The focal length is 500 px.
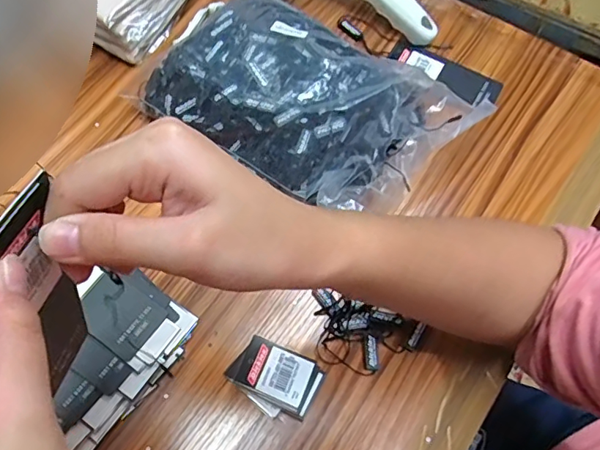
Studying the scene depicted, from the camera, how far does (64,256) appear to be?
168 millimetres

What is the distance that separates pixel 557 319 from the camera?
29.8cm

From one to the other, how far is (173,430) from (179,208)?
222 mm

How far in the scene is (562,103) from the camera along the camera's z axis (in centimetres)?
51.5

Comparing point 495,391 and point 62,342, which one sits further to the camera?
point 495,391

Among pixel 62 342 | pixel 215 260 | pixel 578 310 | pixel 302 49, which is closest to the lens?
pixel 215 260

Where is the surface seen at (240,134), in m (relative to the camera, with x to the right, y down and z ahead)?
(-0.052, -0.075, 0.426)

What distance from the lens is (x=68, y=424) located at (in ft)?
1.017

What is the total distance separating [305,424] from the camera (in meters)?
0.350

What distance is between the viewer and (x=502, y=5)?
1.867 ft

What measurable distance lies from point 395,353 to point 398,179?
13.7 cm

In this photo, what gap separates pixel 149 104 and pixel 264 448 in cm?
30.9

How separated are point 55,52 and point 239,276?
0.419 m

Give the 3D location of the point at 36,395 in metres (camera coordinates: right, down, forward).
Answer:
(-0.084, 0.054, 0.145)

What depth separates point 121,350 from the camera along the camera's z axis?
34.2 cm

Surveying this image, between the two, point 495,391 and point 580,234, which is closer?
point 580,234

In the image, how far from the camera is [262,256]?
7.34 inches

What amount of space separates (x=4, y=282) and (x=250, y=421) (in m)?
0.238

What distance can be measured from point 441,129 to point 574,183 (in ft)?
0.454

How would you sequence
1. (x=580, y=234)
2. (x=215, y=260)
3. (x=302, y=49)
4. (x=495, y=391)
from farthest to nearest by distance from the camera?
(x=302, y=49) > (x=495, y=391) > (x=580, y=234) > (x=215, y=260)

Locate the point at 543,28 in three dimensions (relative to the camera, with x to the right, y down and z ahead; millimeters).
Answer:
(243, -197, 564)

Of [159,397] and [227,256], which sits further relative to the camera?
[159,397]

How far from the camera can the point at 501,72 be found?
1.850 feet
